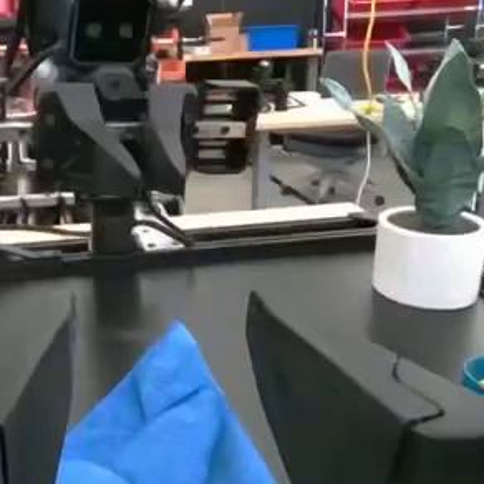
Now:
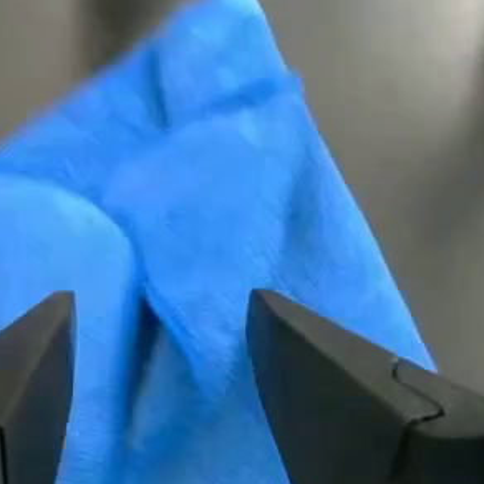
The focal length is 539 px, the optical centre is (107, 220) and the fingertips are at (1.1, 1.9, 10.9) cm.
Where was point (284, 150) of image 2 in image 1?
[208, 423]
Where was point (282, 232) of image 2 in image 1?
[207, 470]
